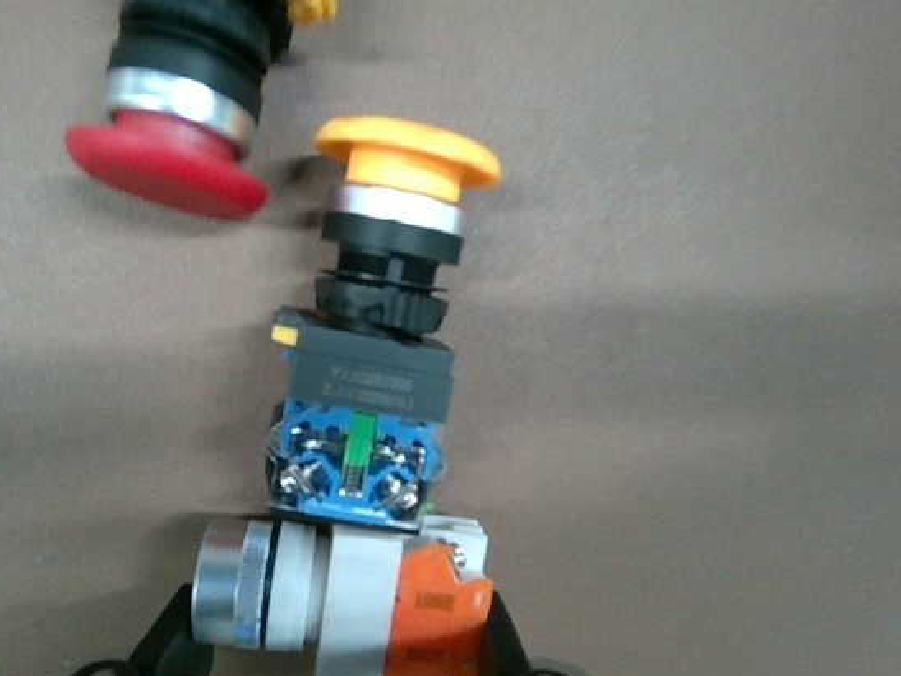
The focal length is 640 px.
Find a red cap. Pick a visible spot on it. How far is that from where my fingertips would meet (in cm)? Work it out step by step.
Where the fingertips would meet: at (340, 642), depth ≈ 16.4 cm
Red cap: at (161, 157), depth ≈ 11.8 cm
Ahead = object depth - fingertip depth = 11.8 - 16.4 = -4.6 cm
Right of the fingertips ≈ -3.0 cm
Down from the fingertips ≈ -10.8 cm
Distance = √(ahead² + right² + down²) = √((-4.6)² + (-3.0)² + (-10.8)²) = 12.1 cm
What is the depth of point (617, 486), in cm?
16.4
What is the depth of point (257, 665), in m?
0.160
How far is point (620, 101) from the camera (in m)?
0.150
